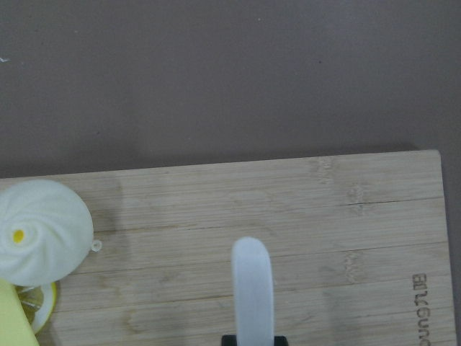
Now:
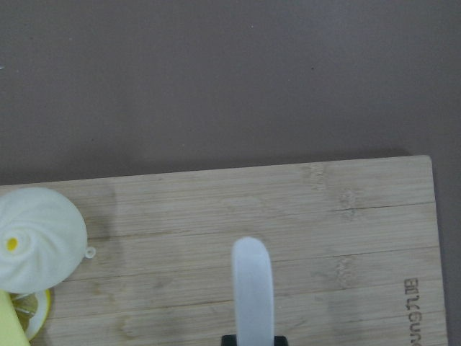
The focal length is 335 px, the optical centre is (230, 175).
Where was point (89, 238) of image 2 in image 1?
[95, 232]
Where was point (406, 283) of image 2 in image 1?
[414, 279]
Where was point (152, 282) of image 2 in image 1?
[158, 276]
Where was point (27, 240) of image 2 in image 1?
[33, 232]
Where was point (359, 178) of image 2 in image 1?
[367, 172]
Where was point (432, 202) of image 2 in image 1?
[441, 197]
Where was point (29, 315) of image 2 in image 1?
[35, 308]
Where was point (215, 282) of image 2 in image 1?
[222, 277]
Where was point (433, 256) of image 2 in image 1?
[442, 251]
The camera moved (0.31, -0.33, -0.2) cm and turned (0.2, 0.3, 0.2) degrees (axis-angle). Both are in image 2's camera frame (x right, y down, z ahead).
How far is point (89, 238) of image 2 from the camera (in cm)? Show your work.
Same point in image 1: (95, 232)
Lens distortion: small
With the camera's turn undone = (95, 232) rotated by (-0.2, -0.3, -0.2) degrees = (93, 234)
Disparity in x = 93 - 89 = 4 px, too small to triangulate
Depth by eye ≈ 21.4 cm
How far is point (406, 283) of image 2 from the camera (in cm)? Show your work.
Same point in image 1: (414, 279)
Lens distortion: small
With the camera's turn undone = (414, 279) rotated by (-0.2, -0.3, -0.2) degrees = (412, 279)
Disparity in x = 412 - 406 = 6 px, too small to triangulate
Depth by eye ≈ 23.0 cm
